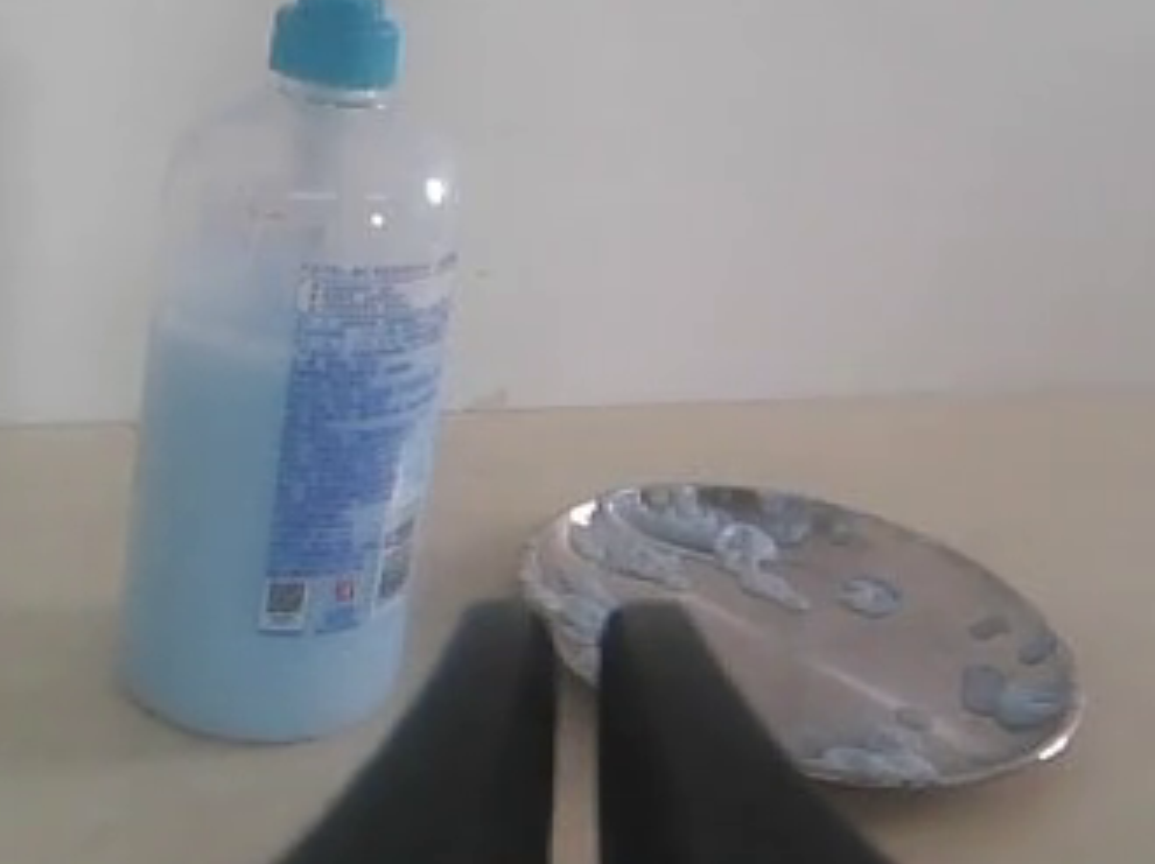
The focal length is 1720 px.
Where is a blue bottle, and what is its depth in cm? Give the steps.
Pixel: (292, 456)
Endpoints: (160, 267), (451, 307)
Size in the image = √((451 - 160)² + (307 - 267)²) = 294 px
Real size ≈ 8.5 cm
Distance from the camera = focal length · real size / size in the image = 1720 · 8.5 / 294 = 49.7 cm
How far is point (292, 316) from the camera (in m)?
0.484
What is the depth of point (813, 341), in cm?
88.1
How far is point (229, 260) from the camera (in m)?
0.486
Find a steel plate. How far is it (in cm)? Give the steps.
Pixel: (813, 638)
Endpoints: (550, 522), (1069, 741)
Size in the image = √((1069 - 550)² + (741 - 522)²) = 563 px
Real size ≈ 20.5 cm
Distance from the camera = focal length · real size / size in the image = 1720 · 20.5 / 563 = 62.6 cm
